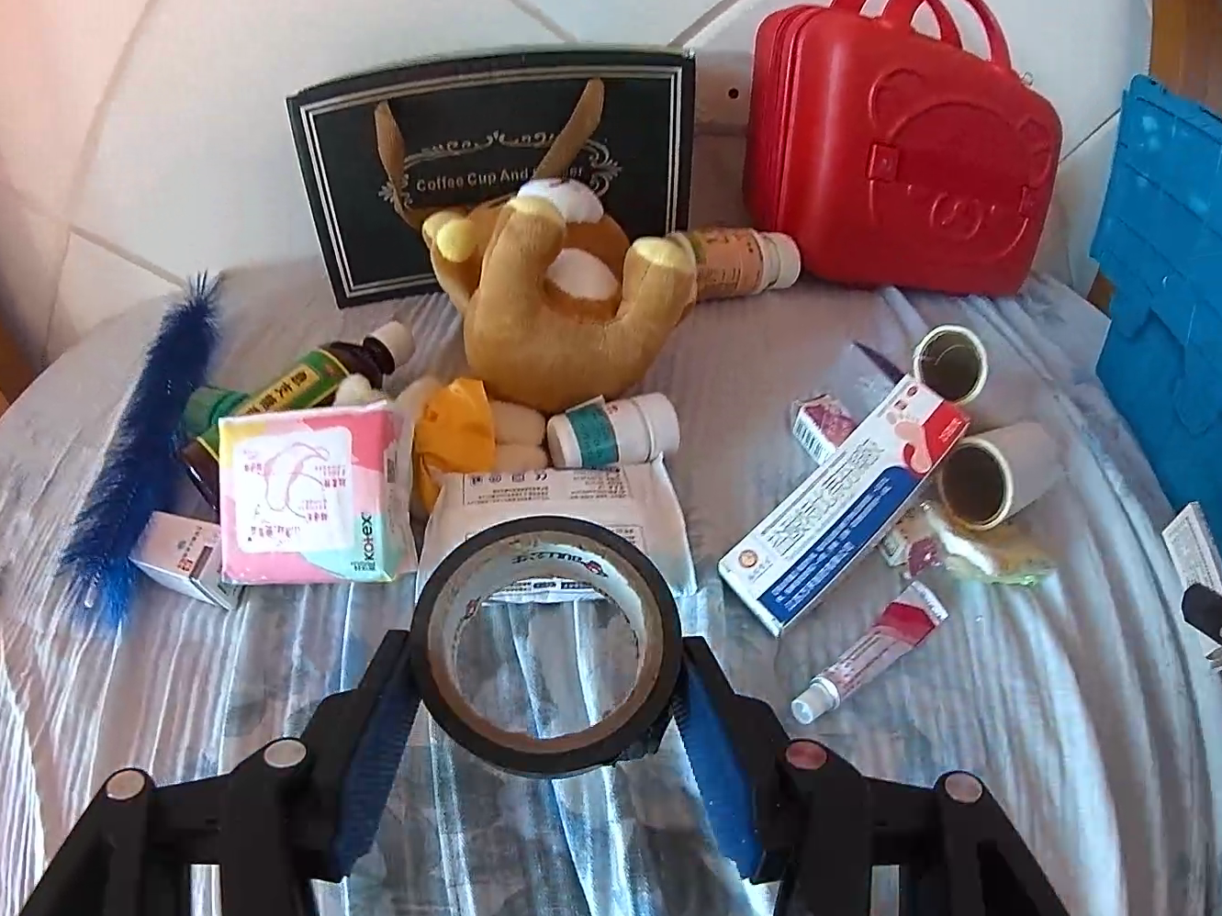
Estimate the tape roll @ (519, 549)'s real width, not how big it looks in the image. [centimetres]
5.2
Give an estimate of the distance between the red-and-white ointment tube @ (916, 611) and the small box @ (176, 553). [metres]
0.345
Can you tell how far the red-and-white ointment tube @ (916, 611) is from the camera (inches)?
8.4
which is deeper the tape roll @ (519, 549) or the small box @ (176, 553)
small box
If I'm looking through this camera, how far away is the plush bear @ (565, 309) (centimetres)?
25.0
